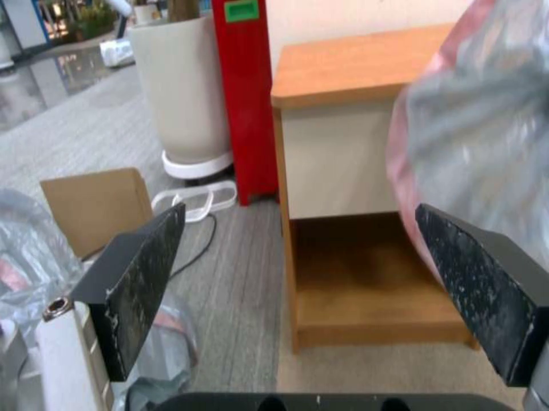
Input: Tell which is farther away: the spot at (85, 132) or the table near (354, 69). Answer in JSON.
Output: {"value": "spot at (85, 132)"}
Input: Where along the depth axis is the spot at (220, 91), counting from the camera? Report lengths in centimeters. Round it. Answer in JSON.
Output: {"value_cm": 103}
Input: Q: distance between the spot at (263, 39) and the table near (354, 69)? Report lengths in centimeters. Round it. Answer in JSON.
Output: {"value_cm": 47}
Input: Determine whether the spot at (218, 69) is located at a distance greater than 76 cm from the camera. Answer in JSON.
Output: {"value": true}
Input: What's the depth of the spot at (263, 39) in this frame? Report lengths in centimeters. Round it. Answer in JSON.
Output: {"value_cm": 83}
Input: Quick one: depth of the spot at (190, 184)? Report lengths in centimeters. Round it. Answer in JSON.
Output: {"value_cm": 118}
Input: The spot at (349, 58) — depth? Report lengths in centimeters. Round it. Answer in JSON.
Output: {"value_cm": 49}
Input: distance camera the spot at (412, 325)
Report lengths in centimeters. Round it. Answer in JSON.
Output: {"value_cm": 57}
